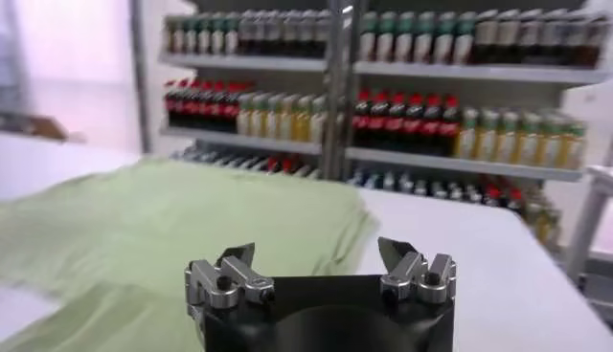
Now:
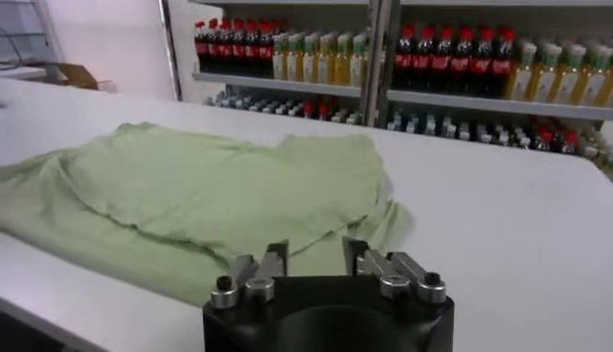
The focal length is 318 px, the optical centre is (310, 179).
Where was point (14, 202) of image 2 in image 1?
out of view
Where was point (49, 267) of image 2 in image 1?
out of view
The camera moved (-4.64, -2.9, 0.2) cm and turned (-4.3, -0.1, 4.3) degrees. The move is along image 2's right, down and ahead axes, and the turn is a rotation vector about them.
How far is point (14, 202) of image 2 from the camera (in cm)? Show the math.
Same point in image 1: out of view, so can't triangulate
Depth ≈ 42.3 cm
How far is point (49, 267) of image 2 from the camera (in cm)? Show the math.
Same point in image 1: out of view, so can't triangulate
Depth ≈ 32.3 cm
